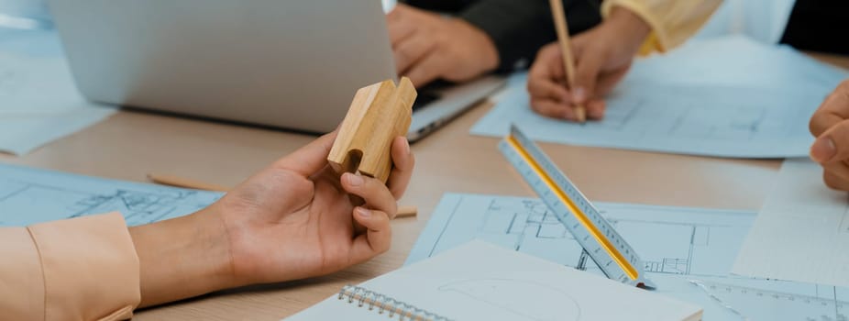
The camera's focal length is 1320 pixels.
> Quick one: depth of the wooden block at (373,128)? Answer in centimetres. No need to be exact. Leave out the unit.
97
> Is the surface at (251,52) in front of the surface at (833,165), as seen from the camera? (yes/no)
No.
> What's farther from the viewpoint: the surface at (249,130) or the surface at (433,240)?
surface at (249,130)
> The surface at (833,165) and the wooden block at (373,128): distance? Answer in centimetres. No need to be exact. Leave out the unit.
41
